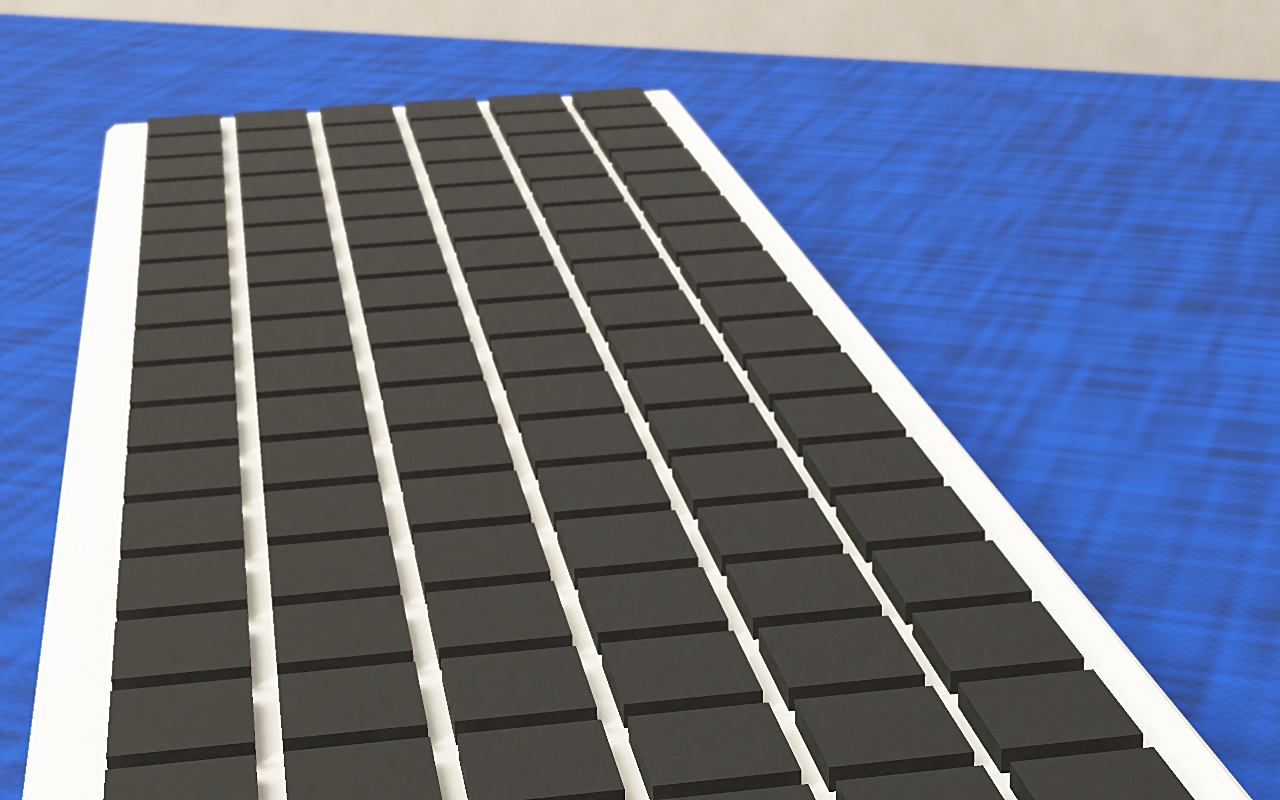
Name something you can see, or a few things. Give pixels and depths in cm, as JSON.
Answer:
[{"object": "keyboard", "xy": [532, 494], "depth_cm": 34.3}]

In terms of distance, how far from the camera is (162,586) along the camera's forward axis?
309 millimetres

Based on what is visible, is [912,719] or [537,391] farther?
[537,391]

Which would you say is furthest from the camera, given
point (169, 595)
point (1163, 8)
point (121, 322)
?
point (1163, 8)

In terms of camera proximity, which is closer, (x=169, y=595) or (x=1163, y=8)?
(x=169, y=595)

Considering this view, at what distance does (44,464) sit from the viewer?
396mm

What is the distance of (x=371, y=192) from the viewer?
48.6 centimetres

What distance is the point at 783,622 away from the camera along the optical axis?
29.7 cm

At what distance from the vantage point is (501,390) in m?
0.383

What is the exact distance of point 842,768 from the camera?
10.30 inches

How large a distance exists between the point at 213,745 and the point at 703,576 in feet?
0.226

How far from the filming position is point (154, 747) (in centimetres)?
26.9

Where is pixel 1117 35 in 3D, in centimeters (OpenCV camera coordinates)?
(50.5, -38.6, 260.5)

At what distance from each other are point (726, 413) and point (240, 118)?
21.7 cm

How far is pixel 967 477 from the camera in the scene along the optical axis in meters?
0.345

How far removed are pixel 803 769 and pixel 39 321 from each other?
245mm

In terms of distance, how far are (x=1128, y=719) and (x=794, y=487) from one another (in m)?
0.076

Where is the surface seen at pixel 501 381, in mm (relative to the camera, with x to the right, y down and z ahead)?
(-22, -3, 385)
